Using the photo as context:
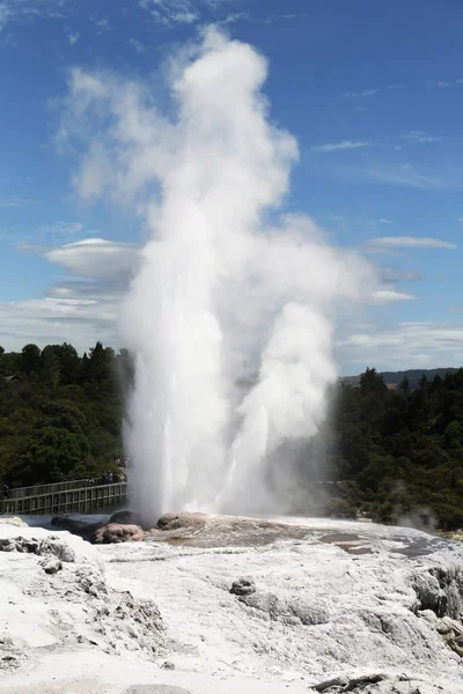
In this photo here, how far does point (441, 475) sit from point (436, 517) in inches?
270

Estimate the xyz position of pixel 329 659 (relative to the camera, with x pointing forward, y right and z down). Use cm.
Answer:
(1270, 152, 486)

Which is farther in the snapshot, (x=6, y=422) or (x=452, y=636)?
(x=6, y=422)

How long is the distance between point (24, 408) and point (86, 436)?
12.7 meters

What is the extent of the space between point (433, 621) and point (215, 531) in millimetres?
7376

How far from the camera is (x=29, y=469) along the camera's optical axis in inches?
1459

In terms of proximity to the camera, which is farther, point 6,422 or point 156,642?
point 6,422

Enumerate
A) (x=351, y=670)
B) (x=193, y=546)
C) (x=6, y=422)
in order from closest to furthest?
(x=351, y=670) < (x=193, y=546) < (x=6, y=422)

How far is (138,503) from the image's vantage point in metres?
25.6

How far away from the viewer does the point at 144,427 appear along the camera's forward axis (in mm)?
26656

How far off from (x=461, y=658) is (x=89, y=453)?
28176 mm

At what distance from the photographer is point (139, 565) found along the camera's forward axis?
53.9 feet

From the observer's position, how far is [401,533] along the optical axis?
2252cm

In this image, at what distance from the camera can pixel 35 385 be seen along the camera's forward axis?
6419cm

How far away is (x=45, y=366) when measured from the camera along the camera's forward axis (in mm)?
73438

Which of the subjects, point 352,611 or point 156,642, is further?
point 352,611

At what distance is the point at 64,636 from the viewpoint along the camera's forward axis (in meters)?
10.7

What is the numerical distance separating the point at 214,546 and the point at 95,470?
20.3 meters

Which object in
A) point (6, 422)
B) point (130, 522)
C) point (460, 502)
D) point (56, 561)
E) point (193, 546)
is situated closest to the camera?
point (56, 561)

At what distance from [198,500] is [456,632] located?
11453mm

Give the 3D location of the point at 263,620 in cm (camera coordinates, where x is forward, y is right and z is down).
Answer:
(1366, 53, 457)

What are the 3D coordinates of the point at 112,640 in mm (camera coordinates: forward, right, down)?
(11117, -1612, 3987)

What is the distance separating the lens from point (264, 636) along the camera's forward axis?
1304 cm
